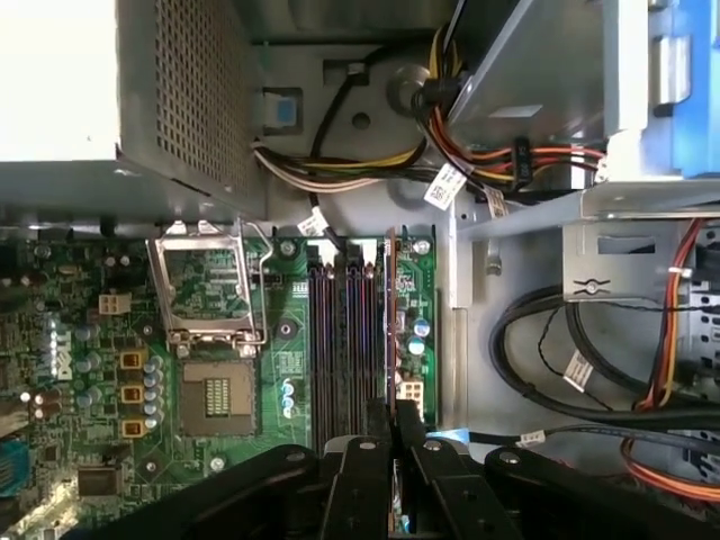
**I need the width of the processor socket at column 215, row 394. Answer in mm.**
40 millimetres

